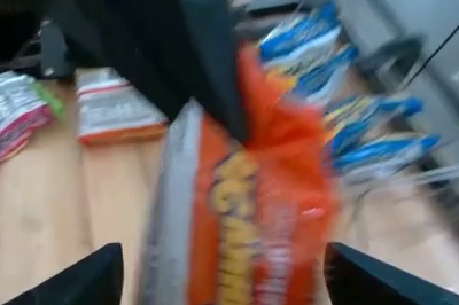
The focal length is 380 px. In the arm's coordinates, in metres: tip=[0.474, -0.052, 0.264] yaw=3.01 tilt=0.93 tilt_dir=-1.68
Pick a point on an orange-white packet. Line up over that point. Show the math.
Orange-white packet: pixel (243, 212)
Where the gripper would land: (230, 256)
Error right in the picture ≈ 0.003 m
Error up in the picture ≈ 0.006 m
Picture right, in the arm's axes = (cos(yaw), sin(yaw)) = (cos(3.01), sin(3.01)) = (-0.991, 0.131)
Picture up, in the arm's axes = (-sin(yaw), cos(yaw)) = (-0.131, -0.991)
Move = error right × picture right + error up × picture up = 0.003 × (-0.991, 0.131) + 0.006 × (-0.131, -0.991) = (-0.004, -0.006) m
Target = tip + move = (0.474, -0.052) + (-0.004, -0.006) = (0.470, -0.058) m
Distance to move = √((-0.004)² + (-0.006)²) = 0.007 m
Already lined up (within 0.02 m)? 0.007 < 0.02, so yes
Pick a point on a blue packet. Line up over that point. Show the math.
Blue packet: pixel (406, 146)
Where the gripper would land: (230, 256)
Error right in the picture ≈ 0.177 m
Error up in the picture ≈ 0.175 m
Picture right, in the arm's axes = (cos(yaw), sin(yaw)) = (cos(3.01), sin(3.01)) = (-0.991, 0.131)
Picture up, in the arm's axes = (-sin(yaw), cos(yaw)) = (-0.131, -0.991)
Move = error right × picture right + error up × picture up = 0.177 × (-0.991, 0.131) + 0.175 × (-0.131, -0.991) = (-0.198, -0.150) m
Target = tip + move = (0.474, -0.052) + (-0.198, -0.150) = (0.276, -0.202) m
Distance to move = √((-0.198)² + (-0.150)²) = 0.248 m
Already lined up (within 0.02 m)? 0.248 ≥ 0.02, so no
